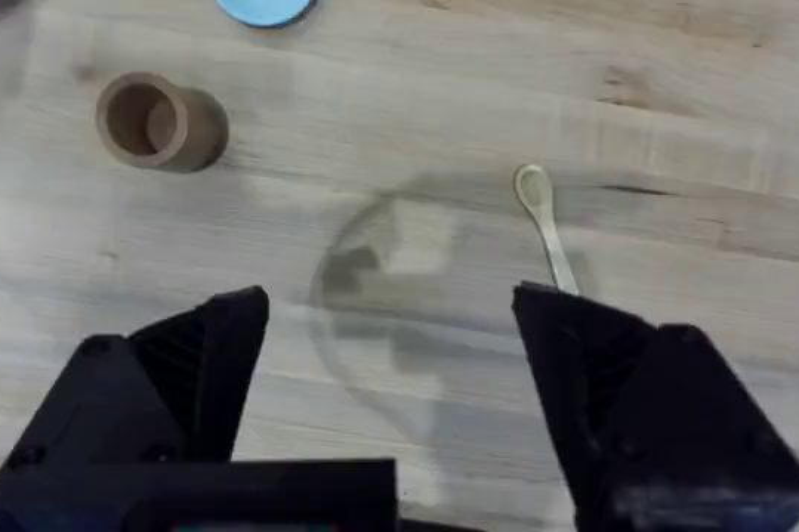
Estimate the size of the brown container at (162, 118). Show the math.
True size ~ 8.3 cm
Edge pixels: (96, 114), (227, 130)
Size in pixels = sqrt((227 - 96)**2 + (130 - 114)**2) = 132 px
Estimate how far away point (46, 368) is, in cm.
40.7
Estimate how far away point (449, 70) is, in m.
0.386
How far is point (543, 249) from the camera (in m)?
0.399
